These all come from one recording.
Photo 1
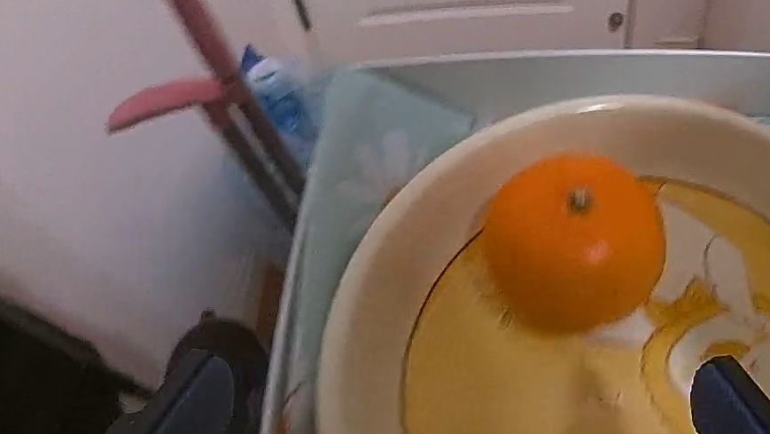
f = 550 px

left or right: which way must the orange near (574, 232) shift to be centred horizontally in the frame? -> Left.
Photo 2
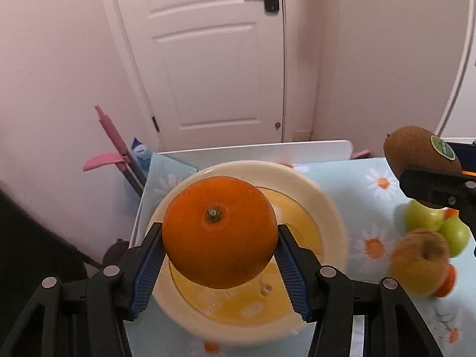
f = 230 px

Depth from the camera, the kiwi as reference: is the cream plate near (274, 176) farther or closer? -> Farther.
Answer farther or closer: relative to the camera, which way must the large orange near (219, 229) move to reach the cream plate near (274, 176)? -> Farther.
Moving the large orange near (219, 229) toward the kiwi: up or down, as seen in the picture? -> Up.
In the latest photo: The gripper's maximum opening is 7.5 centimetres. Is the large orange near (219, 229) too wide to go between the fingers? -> No.
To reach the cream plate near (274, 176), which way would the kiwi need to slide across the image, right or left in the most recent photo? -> Left.
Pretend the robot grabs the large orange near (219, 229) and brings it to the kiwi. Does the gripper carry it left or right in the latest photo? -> Right.
